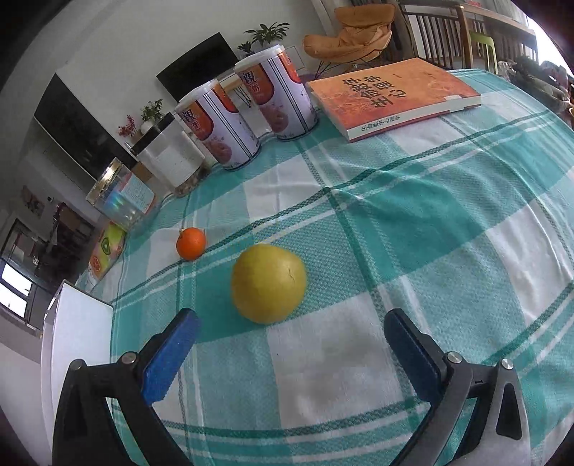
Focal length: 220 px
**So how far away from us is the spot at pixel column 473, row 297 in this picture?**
That's 9.8 centimeters.

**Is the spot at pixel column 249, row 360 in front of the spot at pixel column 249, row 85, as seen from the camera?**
yep

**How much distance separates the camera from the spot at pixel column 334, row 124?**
The spot at pixel column 334, row 124 sits about 23.4 centimeters away.

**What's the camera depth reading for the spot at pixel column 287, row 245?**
Around 17.9 centimeters.

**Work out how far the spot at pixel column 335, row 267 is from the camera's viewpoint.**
Looks like 15.1 centimeters.

